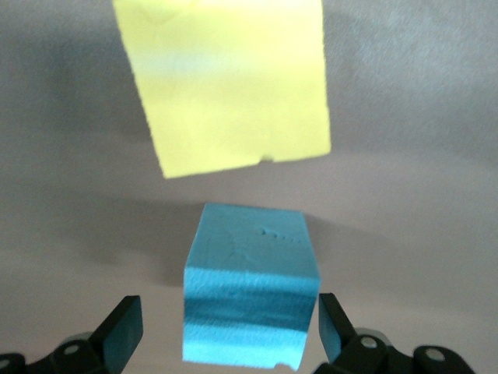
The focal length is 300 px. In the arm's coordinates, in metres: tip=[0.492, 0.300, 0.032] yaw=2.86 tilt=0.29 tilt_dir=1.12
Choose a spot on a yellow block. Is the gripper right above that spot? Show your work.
Yellow block: at (233, 86)
Where the gripper would land: (231, 297)
Offset right in the image ≈ 0.002 m
Offset up in the image ≈ 0.107 m
Image right, in the arm's axes = (cos(yaw), sin(yaw)) = (cos(2.86), sin(2.86)) = (-0.961, 0.278)
Image up, in the arm's axes = (-sin(yaw), cos(yaw)) = (-0.278, -0.961)
Move = offset right * image right + offset up * image up = 0.002 * (-0.961, 0.278) + 0.107 * (-0.278, -0.961) = (-0.032, -0.102) m
Target = tip + move = (0.492, 0.300) + (-0.032, -0.102) = (0.460, 0.198) m
Length of the move = sqrt((-0.032)^2 + (-0.102)^2) = 0.107 m
Lined up (within 0.02 m)? 0.107 >= 0.02, so no
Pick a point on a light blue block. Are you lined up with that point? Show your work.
Light blue block: at (251, 287)
Where the gripper would land: (231, 297)
Offset right in the image ≈ 0.012 m
Offset up in the image ≈ 0.025 m
Image right, in the arm's axes = (cos(yaw), sin(yaw)) = (cos(2.86), sin(2.86)) = (-0.961, 0.278)
Image up, in the arm's axes = (-sin(yaw), cos(yaw)) = (-0.278, -0.961)
Move = offset right * image right + offset up * image up = 0.012 * (-0.961, 0.278) + 0.025 * (-0.278, -0.961) = (-0.018, -0.021) m
Target = tip + move = (0.492, 0.300) + (-0.018, -0.021) = (0.474, 0.279) m
Length of the move = sqrt((-0.018)^2 + (-0.021)^2) = 0.028 m
Lined up (within 0.02 m)? 0.028 >= 0.02, so no
